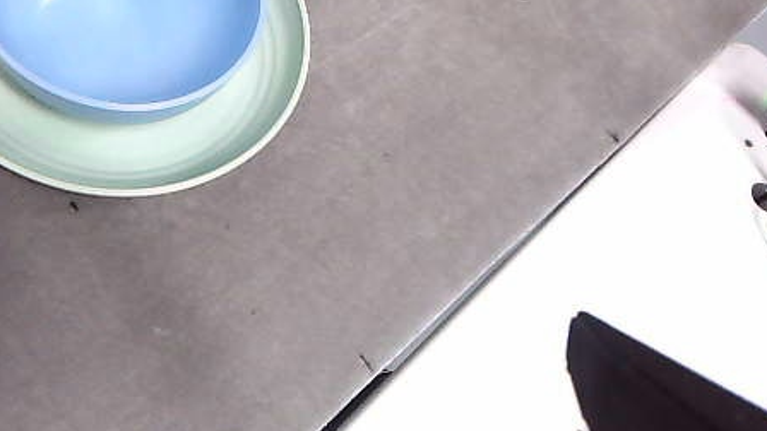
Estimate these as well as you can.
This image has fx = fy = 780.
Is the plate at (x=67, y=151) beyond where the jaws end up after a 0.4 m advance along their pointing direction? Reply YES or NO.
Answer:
NO
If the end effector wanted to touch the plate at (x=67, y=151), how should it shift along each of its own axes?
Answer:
Left by 0.105 m, down by 0.061 m and forward by 0.247 m
